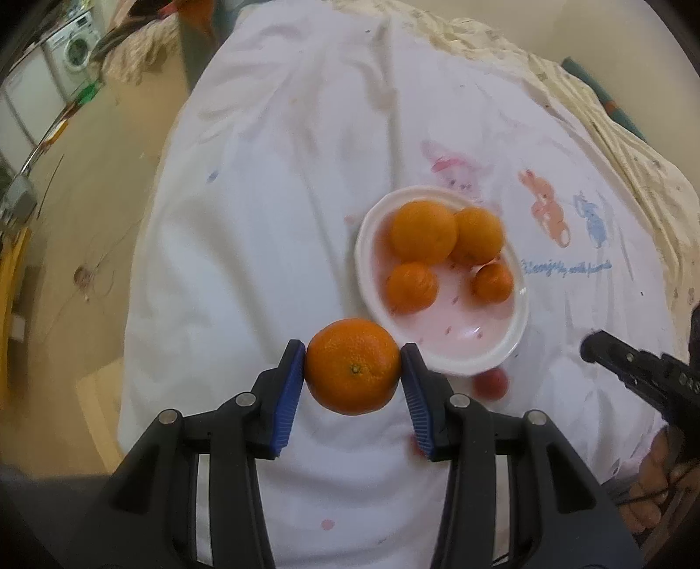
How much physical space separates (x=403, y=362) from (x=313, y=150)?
24.8 centimetres

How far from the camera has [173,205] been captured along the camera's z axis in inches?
8.09

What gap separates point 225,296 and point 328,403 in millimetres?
129

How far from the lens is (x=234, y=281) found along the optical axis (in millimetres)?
194

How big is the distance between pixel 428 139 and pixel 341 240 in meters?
0.218

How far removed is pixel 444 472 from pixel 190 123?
0.455 meters

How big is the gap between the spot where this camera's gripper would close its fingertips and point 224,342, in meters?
0.105

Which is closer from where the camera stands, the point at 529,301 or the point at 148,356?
the point at 148,356

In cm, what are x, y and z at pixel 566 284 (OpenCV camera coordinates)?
(30.8, 0.5, 29.6)

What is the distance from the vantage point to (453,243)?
0.770 feet

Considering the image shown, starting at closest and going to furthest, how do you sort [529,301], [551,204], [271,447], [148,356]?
[271,447] < [148,356] < [529,301] < [551,204]

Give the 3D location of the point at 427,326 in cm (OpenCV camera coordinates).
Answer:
(7.1, 4.2, 24.3)

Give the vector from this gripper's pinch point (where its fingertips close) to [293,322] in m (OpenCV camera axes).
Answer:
(-0.044, -0.003, 0.072)

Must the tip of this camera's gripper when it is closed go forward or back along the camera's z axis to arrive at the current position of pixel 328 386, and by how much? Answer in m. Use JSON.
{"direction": "back", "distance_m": 0.029}

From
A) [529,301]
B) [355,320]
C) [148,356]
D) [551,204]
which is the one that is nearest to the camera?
[355,320]

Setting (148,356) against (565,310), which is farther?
(565,310)

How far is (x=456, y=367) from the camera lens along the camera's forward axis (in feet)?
0.691

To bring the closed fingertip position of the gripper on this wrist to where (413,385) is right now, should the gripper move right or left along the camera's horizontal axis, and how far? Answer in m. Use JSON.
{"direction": "right", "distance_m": 0.022}

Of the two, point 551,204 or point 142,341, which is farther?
point 551,204

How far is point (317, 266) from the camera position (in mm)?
227

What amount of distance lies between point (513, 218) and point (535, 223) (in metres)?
0.040

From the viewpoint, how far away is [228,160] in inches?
8.38

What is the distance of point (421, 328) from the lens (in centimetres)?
24.0

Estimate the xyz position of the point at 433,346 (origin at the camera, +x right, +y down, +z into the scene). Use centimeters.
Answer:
(7.4, 5.9, 23.0)

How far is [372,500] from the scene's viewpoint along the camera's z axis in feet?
0.541

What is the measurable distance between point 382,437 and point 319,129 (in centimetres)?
32.4

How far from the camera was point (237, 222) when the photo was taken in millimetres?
202
